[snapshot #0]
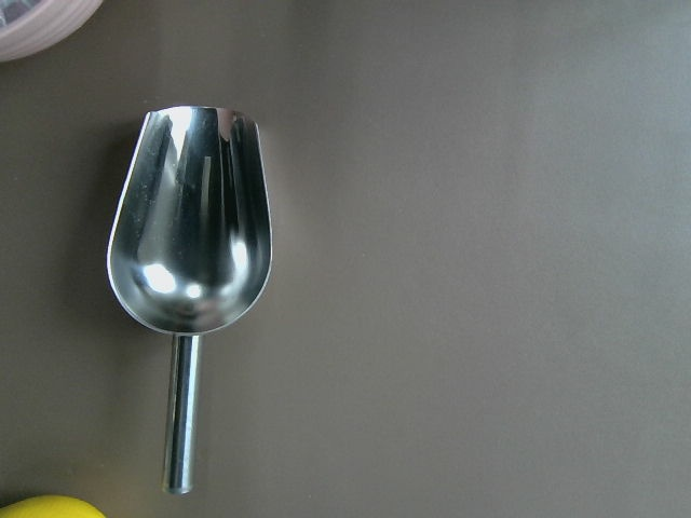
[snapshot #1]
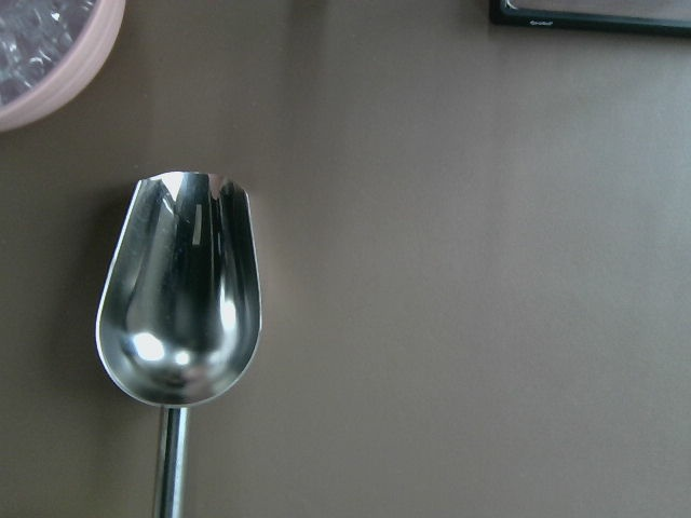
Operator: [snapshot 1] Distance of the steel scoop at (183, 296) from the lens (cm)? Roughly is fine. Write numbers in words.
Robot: Thirty-two centimetres.
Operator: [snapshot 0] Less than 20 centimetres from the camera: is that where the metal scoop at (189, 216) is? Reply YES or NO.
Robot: NO.
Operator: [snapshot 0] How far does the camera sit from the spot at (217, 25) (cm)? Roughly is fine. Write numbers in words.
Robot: Thirty-three centimetres.
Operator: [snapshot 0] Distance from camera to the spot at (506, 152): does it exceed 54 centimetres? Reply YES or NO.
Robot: NO.
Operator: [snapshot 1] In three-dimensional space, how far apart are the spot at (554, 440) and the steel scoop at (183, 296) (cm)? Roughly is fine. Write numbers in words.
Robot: Twenty-nine centimetres.
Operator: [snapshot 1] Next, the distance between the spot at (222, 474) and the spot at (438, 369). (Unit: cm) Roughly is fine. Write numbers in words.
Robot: Seventeen centimetres.
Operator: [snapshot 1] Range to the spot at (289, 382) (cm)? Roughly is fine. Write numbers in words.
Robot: Thirty-five centimetres.
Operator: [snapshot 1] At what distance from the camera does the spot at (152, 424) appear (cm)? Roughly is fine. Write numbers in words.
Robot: Thirty-four centimetres.
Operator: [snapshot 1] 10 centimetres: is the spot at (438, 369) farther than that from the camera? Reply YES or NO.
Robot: YES.
